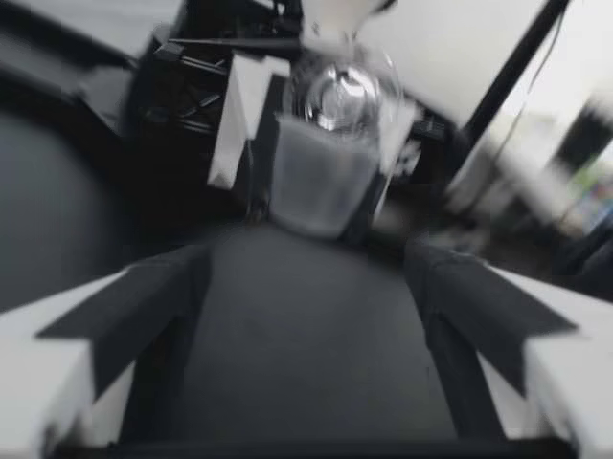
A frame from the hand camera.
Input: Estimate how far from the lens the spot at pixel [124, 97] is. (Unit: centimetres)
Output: 55.4
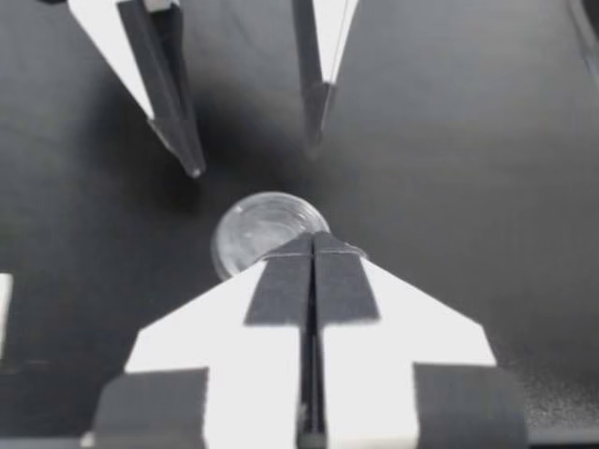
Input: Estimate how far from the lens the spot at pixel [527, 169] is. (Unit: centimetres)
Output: 30.2
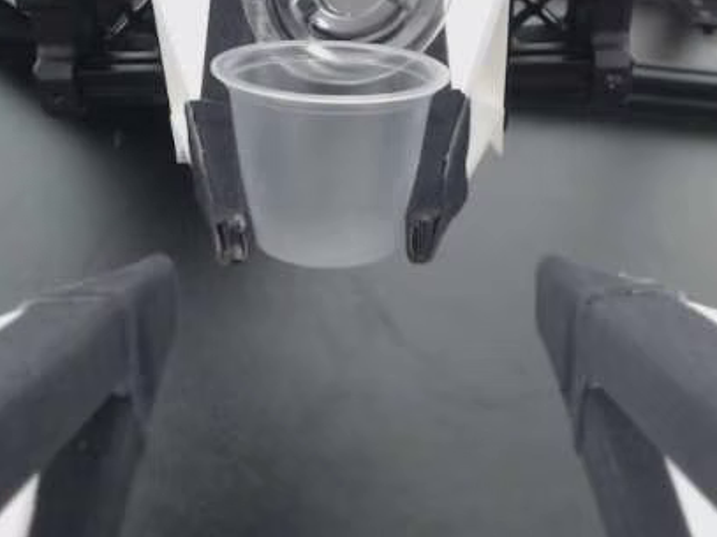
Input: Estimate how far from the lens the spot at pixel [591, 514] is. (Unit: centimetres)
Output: 35.2
